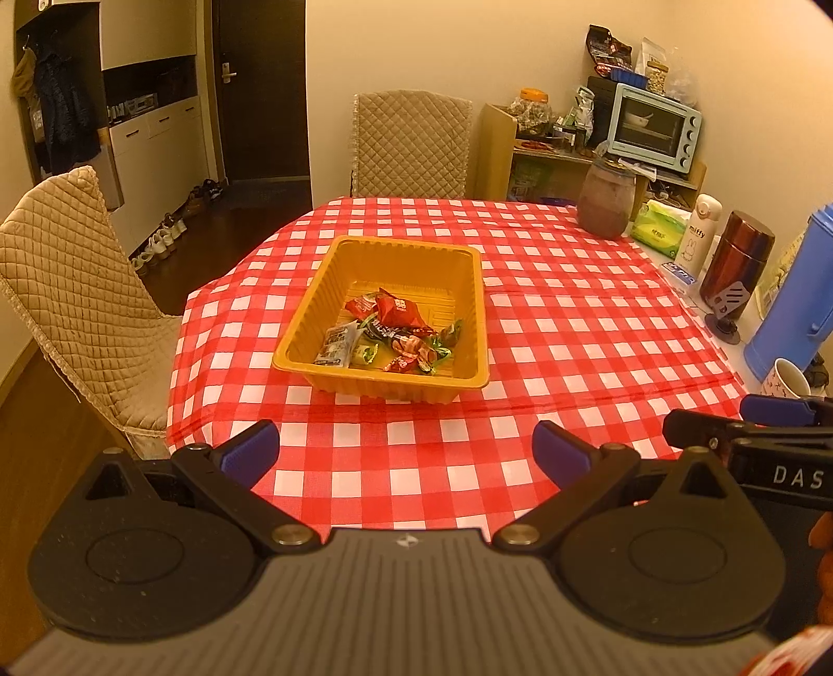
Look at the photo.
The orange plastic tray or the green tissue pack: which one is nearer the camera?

the orange plastic tray

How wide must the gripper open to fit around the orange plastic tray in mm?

214 mm

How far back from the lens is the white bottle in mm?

608 mm

